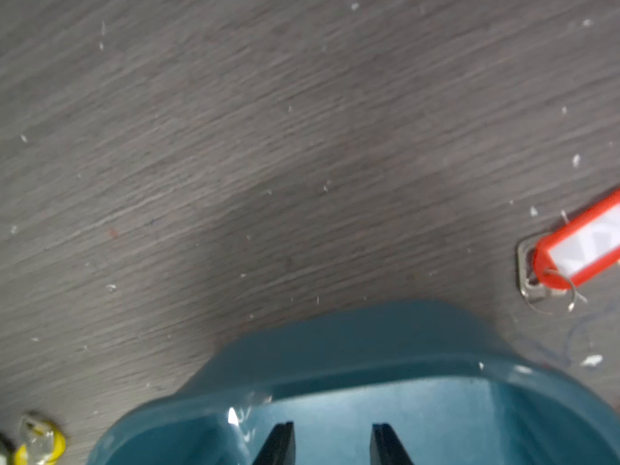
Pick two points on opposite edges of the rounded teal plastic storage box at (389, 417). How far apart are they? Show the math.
True size ≈ 12.1 cm
Edge pixels: (123, 417), (618, 417)
Apparent size = 618 − 123 = 495 px
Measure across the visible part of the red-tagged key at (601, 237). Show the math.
True size ≈ 2.3 cm
Edge pixels: (584, 211), (616, 261)
Apparent size = √((616 − 584)² + (261 − 211)²) = 59 px
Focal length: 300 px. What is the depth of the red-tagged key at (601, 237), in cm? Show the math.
Distance = focal length × true size / apparent size = 300 × 2.3 / 59 = 11.7 cm
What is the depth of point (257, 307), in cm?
14.7
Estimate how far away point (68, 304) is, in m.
0.162
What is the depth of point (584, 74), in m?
0.105
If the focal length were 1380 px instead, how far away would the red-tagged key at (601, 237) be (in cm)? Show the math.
Distance = focal length × true size / apparent size = 1380 × 2.3 / 59 = 53.8 cm
